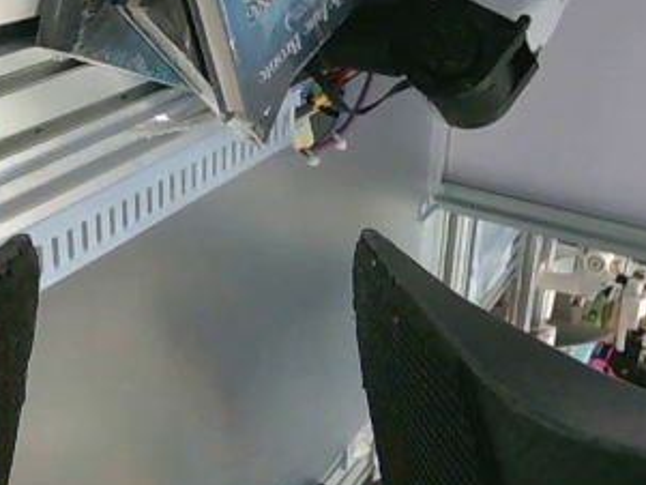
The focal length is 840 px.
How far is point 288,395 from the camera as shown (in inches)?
28.84

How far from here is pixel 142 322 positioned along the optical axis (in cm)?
51.0

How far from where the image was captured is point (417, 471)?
10.7cm

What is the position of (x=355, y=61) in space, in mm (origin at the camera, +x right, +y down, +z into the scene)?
(22, -124, 572)

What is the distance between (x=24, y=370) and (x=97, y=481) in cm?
40.8

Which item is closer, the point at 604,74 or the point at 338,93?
the point at 338,93

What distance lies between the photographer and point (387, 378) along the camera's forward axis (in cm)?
12.2

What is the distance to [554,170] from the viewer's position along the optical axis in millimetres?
890

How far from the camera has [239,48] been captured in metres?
0.410

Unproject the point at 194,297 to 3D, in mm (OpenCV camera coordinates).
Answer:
(-85, 36, 556)

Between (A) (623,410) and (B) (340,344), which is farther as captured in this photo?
(B) (340,344)

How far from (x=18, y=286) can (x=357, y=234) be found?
25.71 inches

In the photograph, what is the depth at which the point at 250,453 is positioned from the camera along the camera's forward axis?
0.695 meters

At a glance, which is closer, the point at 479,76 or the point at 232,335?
the point at 479,76

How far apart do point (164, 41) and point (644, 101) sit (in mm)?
573

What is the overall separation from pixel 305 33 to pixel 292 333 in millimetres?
310

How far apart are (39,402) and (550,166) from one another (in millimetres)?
609

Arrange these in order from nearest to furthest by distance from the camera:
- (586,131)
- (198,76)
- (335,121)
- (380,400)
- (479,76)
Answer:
1. (380,400)
2. (198,76)
3. (479,76)
4. (335,121)
5. (586,131)

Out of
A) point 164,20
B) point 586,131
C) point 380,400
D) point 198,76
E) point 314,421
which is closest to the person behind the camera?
point 380,400

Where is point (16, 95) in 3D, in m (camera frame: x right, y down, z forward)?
(-0.141, -0.067, 0.368)

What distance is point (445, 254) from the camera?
102.7cm

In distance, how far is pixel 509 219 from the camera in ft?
3.030

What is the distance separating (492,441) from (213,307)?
510mm
